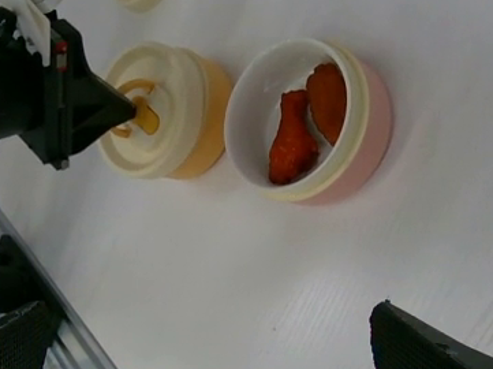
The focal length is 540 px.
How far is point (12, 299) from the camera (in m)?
0.670
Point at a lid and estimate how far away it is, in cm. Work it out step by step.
Pixel: (157, 75)
Edges: (147, 178), (161, 45)
Size in the image = sqrt((161 - 147)^2 + (178 - 45)^2) = 134 px
Physical size ≈ 11.4 cm
Distance from the camera = focal length * physical size / size in the image = 540 * 11.4 / 134 = 45.9 cm
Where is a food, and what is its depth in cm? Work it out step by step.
Pixel: (294, 152)
Edges: (275, 138), (314, 138)
Size in the image = 314 - 275 = 39 px
Physical size ≈ 2.9 cm
Distance from the camera = focal length * physical size / size in the image = 540 * 2.9 / 39 = 40.2 cm
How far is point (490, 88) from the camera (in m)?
0.327
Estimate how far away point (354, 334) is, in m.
0.376
